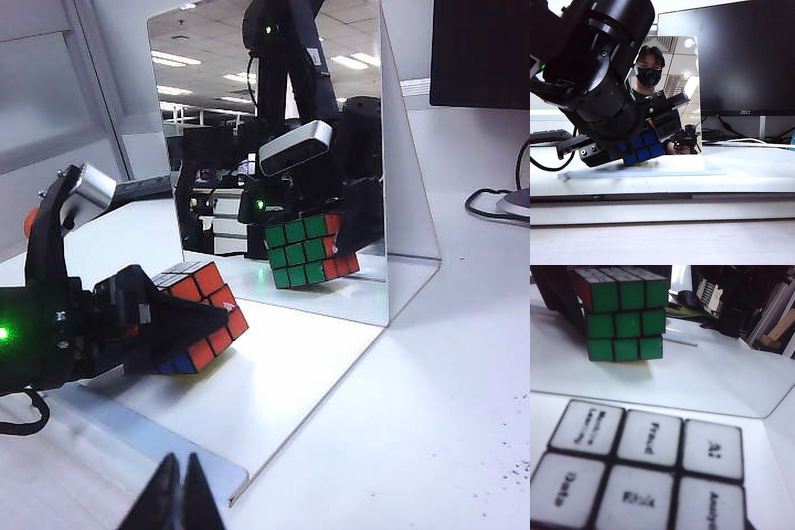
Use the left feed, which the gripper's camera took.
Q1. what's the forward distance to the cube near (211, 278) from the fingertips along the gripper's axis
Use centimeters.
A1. 21.9 centimeters forward.

